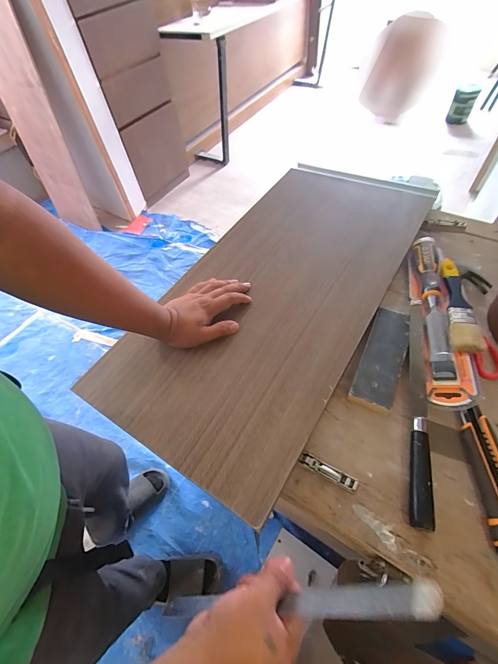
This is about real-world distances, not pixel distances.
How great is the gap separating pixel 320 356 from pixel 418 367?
143 mm

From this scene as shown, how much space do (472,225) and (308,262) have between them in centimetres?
35.1

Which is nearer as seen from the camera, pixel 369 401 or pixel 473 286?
pixel 369 401

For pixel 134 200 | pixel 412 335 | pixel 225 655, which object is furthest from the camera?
pixel 134 200

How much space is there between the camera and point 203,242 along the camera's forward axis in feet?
6.010

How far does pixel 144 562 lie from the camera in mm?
893

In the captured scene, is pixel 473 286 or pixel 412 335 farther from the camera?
pixel 473 286

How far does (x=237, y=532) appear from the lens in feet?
3.337

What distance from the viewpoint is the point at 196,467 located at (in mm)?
391

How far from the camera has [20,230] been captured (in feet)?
0.927

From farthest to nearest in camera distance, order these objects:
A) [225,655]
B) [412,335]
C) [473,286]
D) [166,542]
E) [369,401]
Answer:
1. [166,542]
2. [473,286]
3. [412,335]
4. [369,401]
5. [225,655]

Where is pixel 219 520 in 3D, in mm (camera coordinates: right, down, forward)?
(-99, 634, 1038)

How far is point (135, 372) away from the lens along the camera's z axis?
48.6 cm

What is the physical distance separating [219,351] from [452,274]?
41.1 centimetres

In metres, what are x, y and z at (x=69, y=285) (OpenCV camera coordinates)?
(-0.194, -0.051, 0.334)

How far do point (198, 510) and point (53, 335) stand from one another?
1100 mm

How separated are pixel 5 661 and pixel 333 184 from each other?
0.901 meters

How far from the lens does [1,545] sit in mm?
208

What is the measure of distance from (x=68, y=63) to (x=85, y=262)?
1697 millimetres

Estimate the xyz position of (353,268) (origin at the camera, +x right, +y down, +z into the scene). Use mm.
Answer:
(196, -119, 578)

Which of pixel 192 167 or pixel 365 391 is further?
pixel 192 167

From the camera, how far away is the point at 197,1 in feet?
5.861

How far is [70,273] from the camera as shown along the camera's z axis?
1.088 ft
